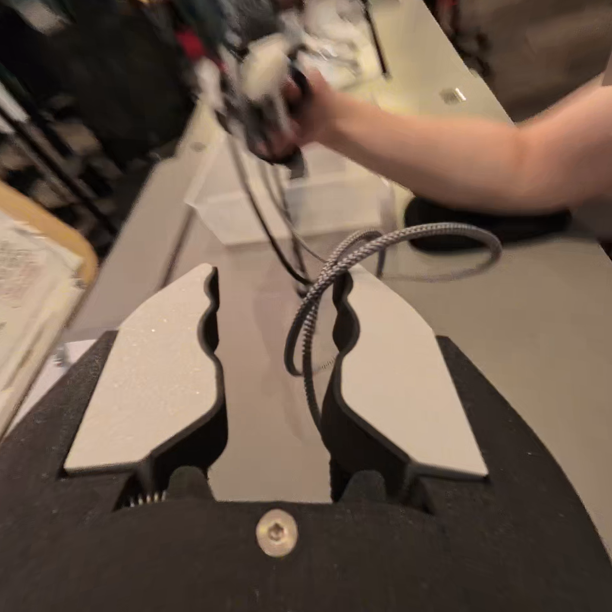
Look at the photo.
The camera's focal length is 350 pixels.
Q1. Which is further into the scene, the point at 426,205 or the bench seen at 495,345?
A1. the point at 426,205

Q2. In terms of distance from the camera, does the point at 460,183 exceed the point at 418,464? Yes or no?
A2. yes

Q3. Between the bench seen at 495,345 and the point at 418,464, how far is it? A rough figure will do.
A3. 353 mm

